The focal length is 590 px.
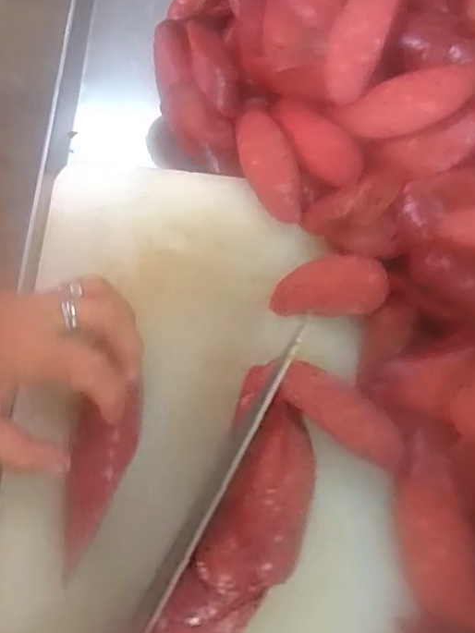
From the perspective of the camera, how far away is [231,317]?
1.285 feet

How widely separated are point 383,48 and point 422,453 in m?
0.25

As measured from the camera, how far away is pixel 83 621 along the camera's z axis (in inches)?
13.51

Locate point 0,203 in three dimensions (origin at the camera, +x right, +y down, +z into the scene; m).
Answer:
(-0.520, -0.246, 1.220)

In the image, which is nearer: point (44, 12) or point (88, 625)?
point (88, 625)

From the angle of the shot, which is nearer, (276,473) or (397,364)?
(276,473)

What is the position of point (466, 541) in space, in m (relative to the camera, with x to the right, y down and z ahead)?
(0.118, 0.114, 0.371)

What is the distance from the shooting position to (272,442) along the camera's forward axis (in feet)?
1.10

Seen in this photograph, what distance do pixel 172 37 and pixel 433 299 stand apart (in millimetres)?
272

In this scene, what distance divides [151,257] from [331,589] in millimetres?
211

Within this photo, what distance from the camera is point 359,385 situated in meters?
0.39

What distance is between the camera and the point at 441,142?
37.2 centimetres

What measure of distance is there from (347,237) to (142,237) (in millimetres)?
132

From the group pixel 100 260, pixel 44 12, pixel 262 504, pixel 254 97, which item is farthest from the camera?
pixel 44 12

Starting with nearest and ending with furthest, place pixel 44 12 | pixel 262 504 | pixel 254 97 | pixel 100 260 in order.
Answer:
pixel 262 504 → pixel 100 260 → pixel 254 97 → pixel 44 12

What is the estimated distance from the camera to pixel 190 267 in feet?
1.29

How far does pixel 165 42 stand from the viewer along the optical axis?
1.436 ft

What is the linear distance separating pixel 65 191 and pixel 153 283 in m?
0.09

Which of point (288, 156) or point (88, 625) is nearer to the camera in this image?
point (88, 625)

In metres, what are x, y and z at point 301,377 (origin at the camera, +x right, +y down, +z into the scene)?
(0.036, 0.032, 0.382)

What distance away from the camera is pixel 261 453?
0.33m

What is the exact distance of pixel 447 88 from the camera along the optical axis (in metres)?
0.36

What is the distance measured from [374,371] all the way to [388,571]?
0.10 metres
